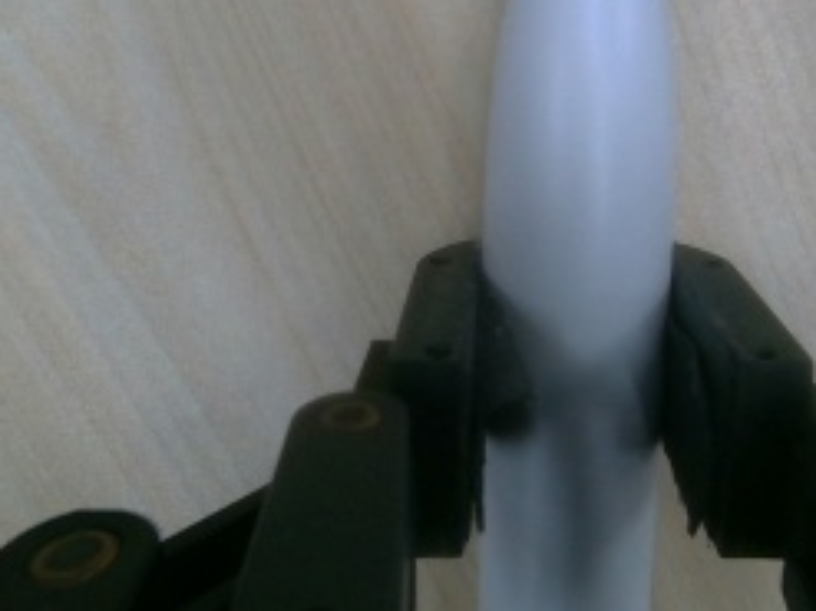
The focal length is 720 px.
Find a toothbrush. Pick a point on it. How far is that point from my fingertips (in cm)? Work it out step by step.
Where the fingertips would meet: at (557, 292), depth ≈ 11.2 cm
Toothbrush: at (576, 203), depth ≈ 8.4 cm
Forward = object depth − fingertip depth = 8.4 − 11.2 = -2.8 cm
Right of the fingertips ≈ 0.0 cm
Down from the fingertips ≈ -1.2 cm
Distance = √(forward² + right² + down²) = √((-2.8)² + 0.0² + (-1.2)²) = 3.0 cm
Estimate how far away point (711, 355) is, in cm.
8.0
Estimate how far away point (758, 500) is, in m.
0.075
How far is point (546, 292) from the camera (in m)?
0.086
